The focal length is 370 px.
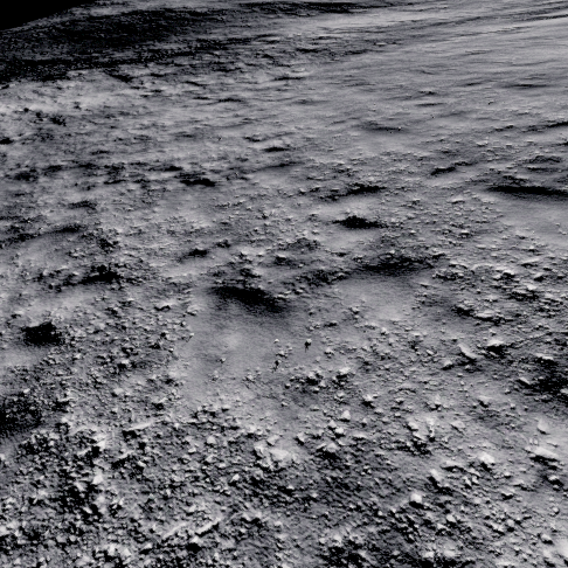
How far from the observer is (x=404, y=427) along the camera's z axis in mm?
2719

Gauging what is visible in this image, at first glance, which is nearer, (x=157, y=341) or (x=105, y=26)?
(x=157, y=341)

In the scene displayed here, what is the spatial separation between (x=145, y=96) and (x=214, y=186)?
1287cm

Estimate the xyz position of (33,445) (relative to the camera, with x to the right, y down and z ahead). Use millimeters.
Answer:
(-2091, 1357, 3394)

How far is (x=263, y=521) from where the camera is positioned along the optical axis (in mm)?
2471

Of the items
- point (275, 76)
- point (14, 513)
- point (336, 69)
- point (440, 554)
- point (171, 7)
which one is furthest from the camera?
point (171, 7)

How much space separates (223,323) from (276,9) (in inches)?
1582

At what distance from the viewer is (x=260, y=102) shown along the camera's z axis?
12.7 m

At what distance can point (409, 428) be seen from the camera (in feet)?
8.87

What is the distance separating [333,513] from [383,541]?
0.34 metres

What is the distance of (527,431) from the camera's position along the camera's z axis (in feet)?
8.12

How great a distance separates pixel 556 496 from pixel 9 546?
3.58 metres

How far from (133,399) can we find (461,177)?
5.34m

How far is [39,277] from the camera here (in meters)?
5.78

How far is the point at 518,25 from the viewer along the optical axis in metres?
16.9

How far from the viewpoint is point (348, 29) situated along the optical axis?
2380 centimetres

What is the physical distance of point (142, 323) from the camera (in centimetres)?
440

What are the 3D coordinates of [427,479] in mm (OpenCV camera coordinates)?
(943, 1279, 2410)

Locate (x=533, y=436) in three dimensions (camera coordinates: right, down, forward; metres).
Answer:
(1.71, 1.04, 2.44)

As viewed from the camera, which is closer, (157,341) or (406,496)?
(406,496)

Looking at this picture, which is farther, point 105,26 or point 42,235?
point 105,26

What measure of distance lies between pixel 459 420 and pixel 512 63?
12.5 meters

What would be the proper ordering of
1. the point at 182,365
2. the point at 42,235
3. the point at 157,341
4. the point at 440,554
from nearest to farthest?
the point at 440,554 → the point at 182,365 → the point at 157,341 → the point at 42,235
